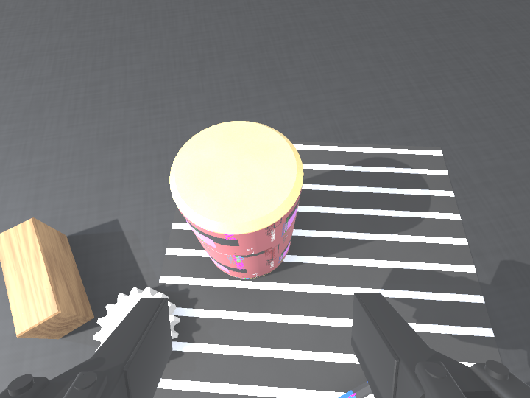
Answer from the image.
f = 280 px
Does the block lie left or right of the jaws?
Answer: left
Is the can leftward or rightward of the gripper?
Answer: left
What's the camera depth reading for the can?
Answer: about 14.5 centimetres
